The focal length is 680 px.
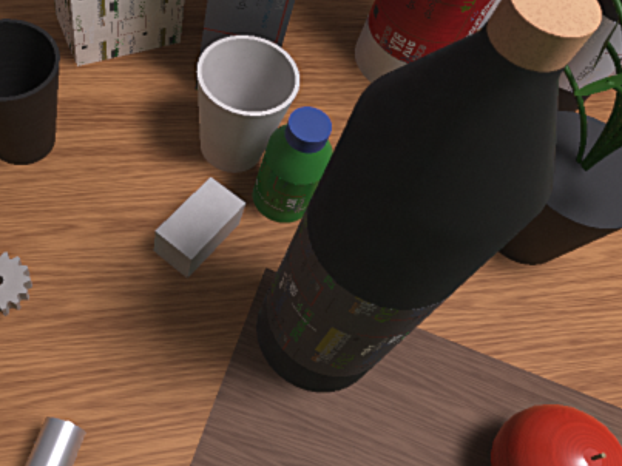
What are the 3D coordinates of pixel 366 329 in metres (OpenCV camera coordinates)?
(0.028, 0.051, 0.366)

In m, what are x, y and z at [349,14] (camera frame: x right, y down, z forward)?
(0.035, -0.210, 0.660)

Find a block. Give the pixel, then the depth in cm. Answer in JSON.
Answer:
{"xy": [198, 227], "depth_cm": 47.6}

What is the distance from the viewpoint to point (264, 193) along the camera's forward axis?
50.9cm

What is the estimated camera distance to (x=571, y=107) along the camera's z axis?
0.64 meters

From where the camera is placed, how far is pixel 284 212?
517 millimetres

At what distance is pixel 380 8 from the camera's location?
57.4 centimetres

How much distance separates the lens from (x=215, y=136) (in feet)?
1.64

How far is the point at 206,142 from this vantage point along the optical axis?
1.705 feet

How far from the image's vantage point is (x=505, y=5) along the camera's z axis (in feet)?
0.75

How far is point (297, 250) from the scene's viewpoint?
371mm
